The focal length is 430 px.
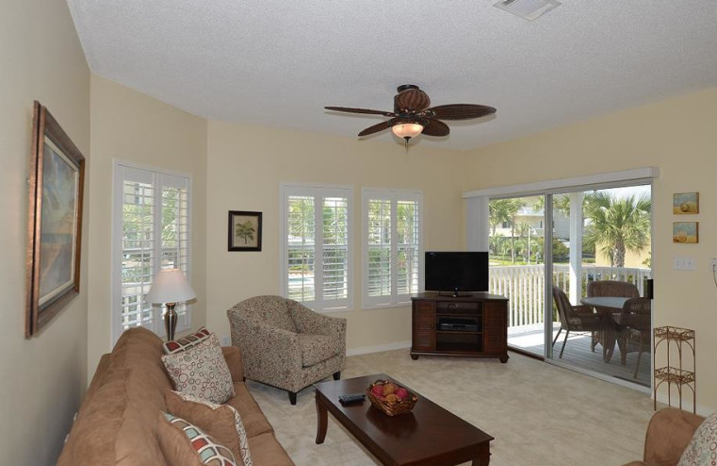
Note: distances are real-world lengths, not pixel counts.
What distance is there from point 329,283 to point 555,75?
3.38 metres

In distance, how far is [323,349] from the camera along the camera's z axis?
4122 millimetres

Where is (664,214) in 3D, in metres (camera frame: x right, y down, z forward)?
(2.94, -0.18, 4.07)

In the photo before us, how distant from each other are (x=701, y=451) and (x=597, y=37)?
7.92 feet

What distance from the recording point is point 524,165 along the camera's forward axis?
554cm

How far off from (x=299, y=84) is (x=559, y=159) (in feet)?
10.7

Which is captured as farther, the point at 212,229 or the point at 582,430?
the point at 212,229

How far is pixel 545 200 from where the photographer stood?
5.33m

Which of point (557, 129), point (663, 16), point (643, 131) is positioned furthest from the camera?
point (557, 129)

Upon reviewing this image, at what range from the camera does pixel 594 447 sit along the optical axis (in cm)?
311

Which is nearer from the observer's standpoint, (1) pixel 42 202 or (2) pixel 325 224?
(1) pixel 42 202

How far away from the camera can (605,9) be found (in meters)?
2.44

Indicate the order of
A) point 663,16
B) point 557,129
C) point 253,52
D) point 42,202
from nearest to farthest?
point 42,202, point 663,16, point 253,52, point 557,129

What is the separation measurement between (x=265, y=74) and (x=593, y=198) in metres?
3.74

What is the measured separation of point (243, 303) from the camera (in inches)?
174

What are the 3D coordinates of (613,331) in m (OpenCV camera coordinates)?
(2.76, 1.07, 4.59)

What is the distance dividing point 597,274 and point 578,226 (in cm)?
59

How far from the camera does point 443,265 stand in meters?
5.63

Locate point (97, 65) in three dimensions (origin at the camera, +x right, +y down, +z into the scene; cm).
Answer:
(-202, -129, 331)

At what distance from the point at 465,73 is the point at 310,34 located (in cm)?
133

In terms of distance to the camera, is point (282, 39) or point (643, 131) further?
point (643, 131)

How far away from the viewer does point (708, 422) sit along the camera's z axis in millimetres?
1796

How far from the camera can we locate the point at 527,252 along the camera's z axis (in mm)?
5627
